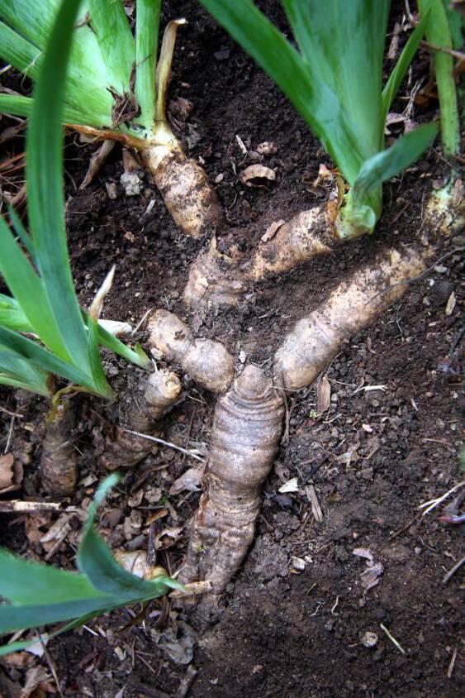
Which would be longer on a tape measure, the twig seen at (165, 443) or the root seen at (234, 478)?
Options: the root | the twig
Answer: the root
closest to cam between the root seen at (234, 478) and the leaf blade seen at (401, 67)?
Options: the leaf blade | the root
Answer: the leaf blade
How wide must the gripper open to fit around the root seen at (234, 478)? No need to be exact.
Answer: 3 centimeters
